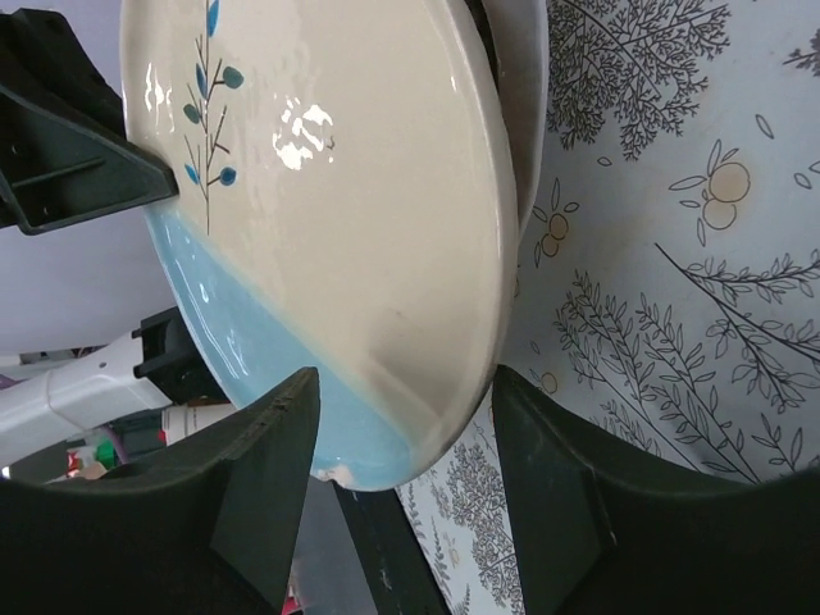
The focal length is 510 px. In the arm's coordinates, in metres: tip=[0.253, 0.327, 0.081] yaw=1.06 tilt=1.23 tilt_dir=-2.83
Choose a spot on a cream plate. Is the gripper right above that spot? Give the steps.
Cream plate: at (337, 233)
Spot straight below the gripper: (415, 376)
Gap right in the picture ≈ -0.029 m
Gap up in the picture ≈ 0.042 m
Picture right, in the arm's axes = (cos(yaw), sin(yaw)) = (cos(1.06), sin(1.06)) = (0.489, 0.872)
Picture up, in the arm's axes = (-sin(yaw), cos(yaw)) = (-0.872, 0.489)
Move = gap right × picture right + gap up × picture up = -0.029 × (0.489, 0.872) + 0.042 × (-0.872, 0.489) = (-0.051, -0.005) m
Goal = tip + move = (0.253, 0.327) + (-0.051, -0.005) = (0.202, 0.322) m
Length of the move = √((-0.051)² + (-0.005)²) = 0.051 m
Lined up (within 0.02 m)? 0.051 ≥ 0.02, so no
